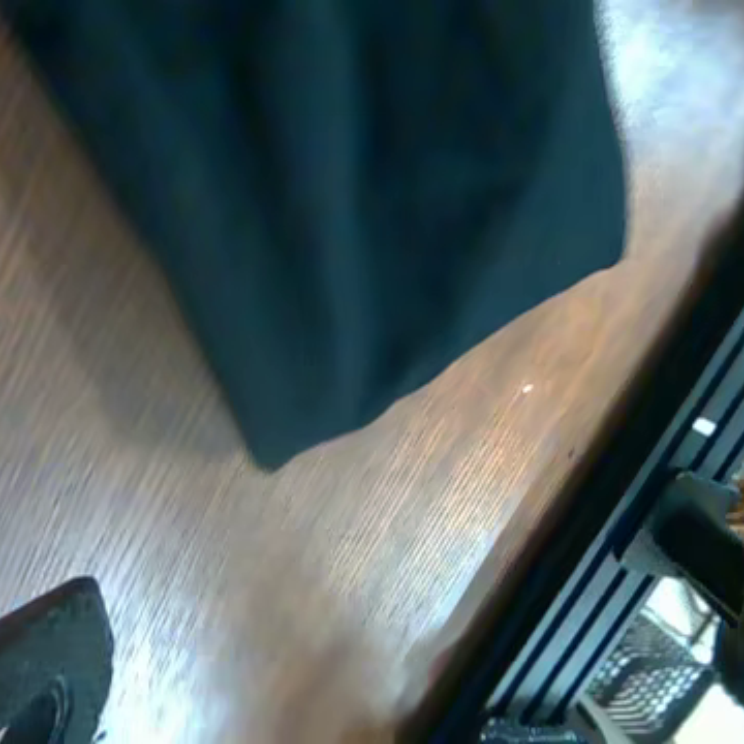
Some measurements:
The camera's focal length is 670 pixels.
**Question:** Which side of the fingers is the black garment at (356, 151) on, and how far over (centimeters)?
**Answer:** 1.6 cm to the left.

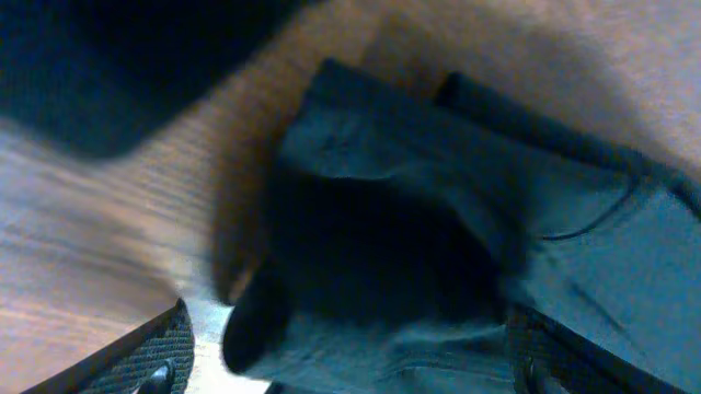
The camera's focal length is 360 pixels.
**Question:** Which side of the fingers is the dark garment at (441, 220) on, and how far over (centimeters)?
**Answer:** 2.5 cm to the right.

